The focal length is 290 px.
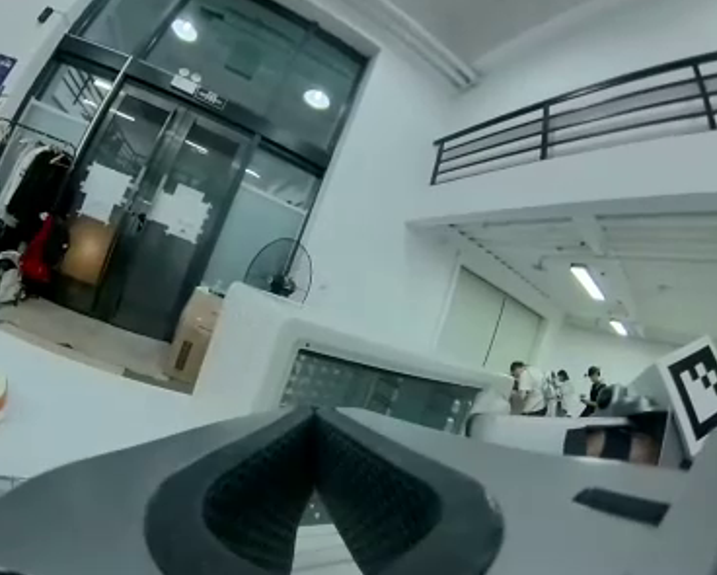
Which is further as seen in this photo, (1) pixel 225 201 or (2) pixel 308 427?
(1) pixel 225 201

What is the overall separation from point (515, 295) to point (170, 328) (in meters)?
5.27

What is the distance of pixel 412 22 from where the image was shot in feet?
9.71

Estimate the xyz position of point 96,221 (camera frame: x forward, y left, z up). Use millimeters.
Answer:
(2069, 2460, 612)

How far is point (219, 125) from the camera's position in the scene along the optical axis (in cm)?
260.0

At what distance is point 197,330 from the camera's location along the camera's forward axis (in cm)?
221.6

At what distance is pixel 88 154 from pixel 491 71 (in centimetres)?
512.7

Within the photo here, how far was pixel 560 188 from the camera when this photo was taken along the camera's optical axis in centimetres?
227.5

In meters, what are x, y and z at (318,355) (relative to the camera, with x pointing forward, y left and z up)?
(0.258, 0.035, -0.061)

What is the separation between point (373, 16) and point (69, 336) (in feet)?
16.11

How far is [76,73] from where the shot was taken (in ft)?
5.54

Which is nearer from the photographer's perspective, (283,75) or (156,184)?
(156,184)

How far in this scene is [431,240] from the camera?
3.87 m

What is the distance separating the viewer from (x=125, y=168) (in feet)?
7.10

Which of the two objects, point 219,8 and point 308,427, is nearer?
point 308,427

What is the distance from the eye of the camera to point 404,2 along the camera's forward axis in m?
2.83

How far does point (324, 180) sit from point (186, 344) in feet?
7.39
